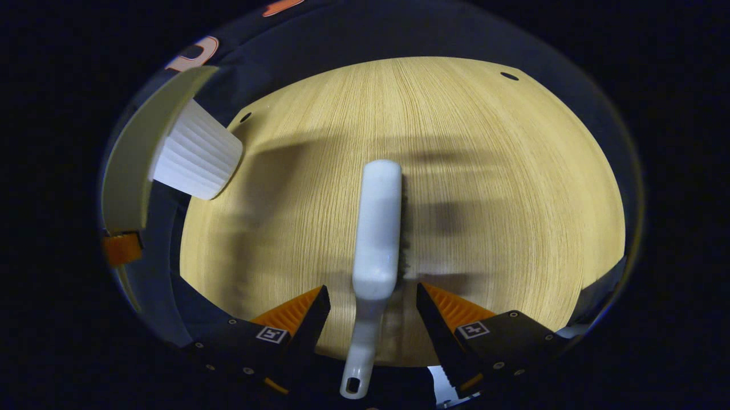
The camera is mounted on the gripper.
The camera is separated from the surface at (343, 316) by 15 cm.
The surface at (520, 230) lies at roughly 13 cm from the camera.
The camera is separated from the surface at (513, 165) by 15 cm.
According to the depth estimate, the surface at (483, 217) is 15 cm from the camera.
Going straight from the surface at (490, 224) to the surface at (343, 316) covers 18 cm.
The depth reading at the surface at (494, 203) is 15 cm.
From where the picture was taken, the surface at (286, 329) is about 8 cm away.
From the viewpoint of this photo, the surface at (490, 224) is 15 cm away.
